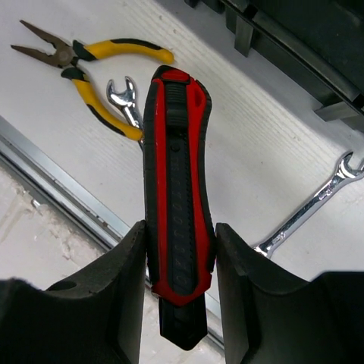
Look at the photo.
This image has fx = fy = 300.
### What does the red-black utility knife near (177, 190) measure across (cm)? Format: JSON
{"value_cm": 3.0}

